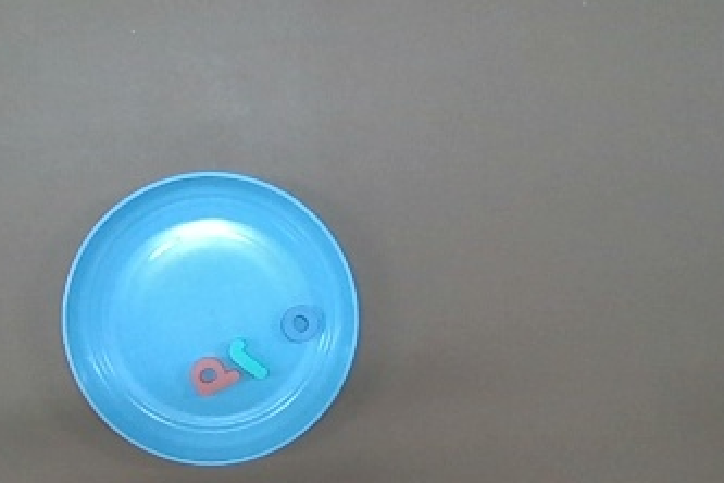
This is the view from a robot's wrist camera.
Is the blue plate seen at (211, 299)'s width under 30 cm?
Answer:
yes
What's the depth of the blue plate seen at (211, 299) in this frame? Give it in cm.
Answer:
From where the picture was taken, the blue plate seen at (211, 299) is about 58.4 cm away.
